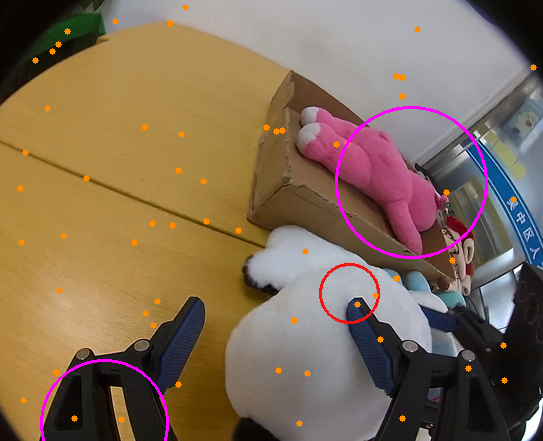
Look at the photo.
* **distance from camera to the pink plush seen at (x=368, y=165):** 13.3 inches.
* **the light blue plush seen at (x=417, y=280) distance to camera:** 10.2 inches.
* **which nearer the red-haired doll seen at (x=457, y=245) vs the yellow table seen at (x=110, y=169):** The yellow table.
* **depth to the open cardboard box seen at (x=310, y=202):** 7.4 inches.
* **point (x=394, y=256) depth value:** 9.5 inches.
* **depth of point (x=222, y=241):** 7.9 inches.
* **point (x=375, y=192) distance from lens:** 14.2 inches.
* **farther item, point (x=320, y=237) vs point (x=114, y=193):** Point (x=320, y=237).
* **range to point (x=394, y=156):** 13.0 inches.
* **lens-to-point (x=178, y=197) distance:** 7.8 inches.
